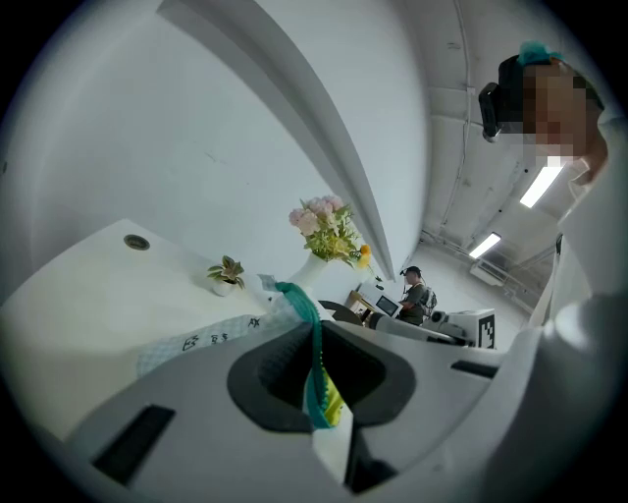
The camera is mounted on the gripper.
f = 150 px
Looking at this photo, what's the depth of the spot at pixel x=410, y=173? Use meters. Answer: 1.235m
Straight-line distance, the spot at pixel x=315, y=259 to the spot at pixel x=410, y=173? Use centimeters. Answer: 151.4cm
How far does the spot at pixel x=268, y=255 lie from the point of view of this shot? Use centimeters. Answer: 75.0cm
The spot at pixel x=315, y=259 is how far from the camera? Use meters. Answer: 0.385m
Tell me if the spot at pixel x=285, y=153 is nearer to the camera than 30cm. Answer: no
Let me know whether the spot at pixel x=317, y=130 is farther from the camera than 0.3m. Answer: yes
